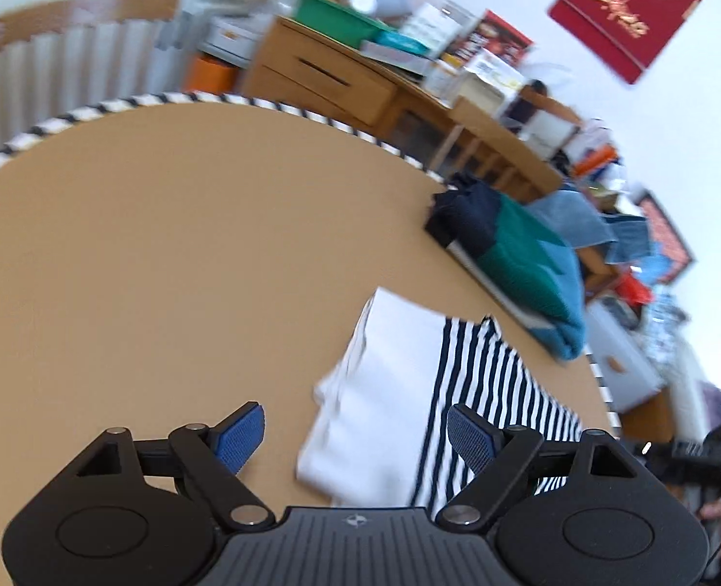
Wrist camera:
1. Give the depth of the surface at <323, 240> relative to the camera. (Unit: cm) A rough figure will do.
32
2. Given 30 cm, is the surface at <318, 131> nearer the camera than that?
no
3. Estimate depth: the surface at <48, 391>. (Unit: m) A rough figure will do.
0.13
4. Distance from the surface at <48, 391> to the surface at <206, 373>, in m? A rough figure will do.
0.10
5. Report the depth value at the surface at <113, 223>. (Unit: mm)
217
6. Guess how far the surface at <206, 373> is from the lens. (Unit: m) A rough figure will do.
0.19
